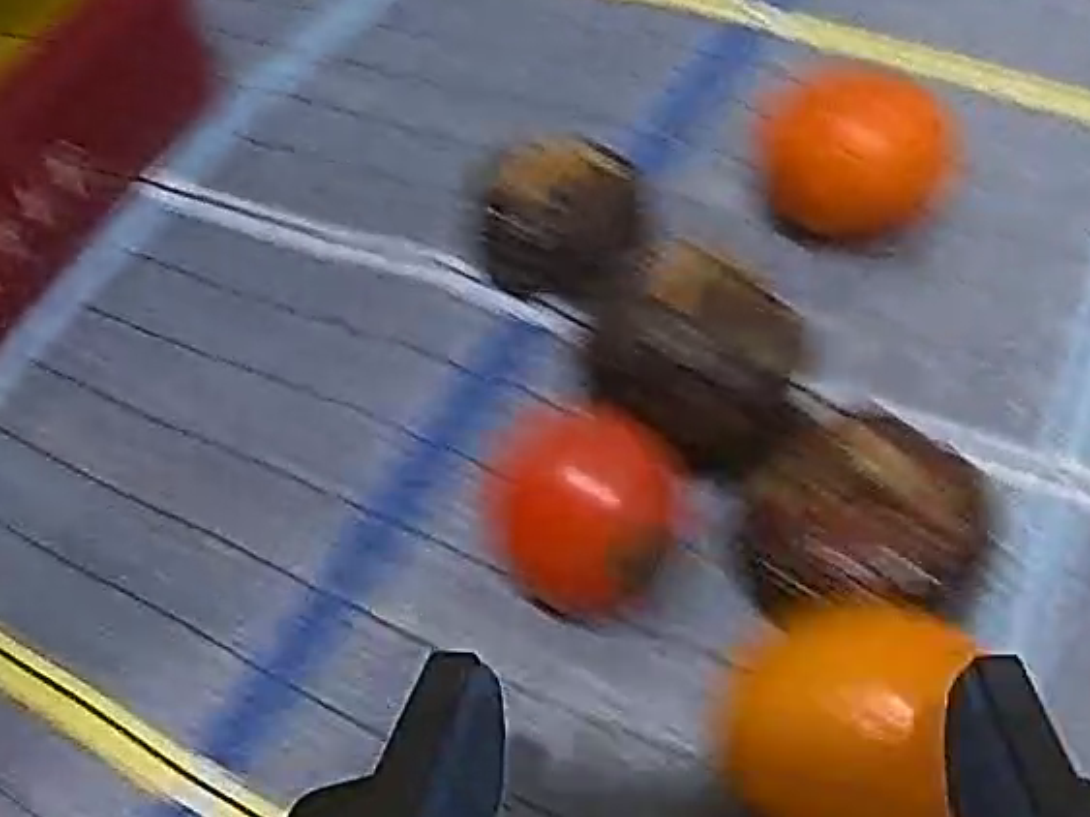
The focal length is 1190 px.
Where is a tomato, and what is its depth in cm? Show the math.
Position in the image: (583, 486)
Endpoints: (524, 587), (640, 425)
Span in pixels = sqrt((640 - 524)^2 + (587 - 425)^2) = 199 px
Actual span ≈ 3.0 cm
Depth = focal length * actual span / span in pixels = 1190 * 3.0 / 199 = 17.9 cm
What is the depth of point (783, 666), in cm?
14.9
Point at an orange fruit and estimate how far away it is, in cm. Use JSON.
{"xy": [829, 713], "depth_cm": 14.4}
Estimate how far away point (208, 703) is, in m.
0.173
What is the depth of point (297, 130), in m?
0.265
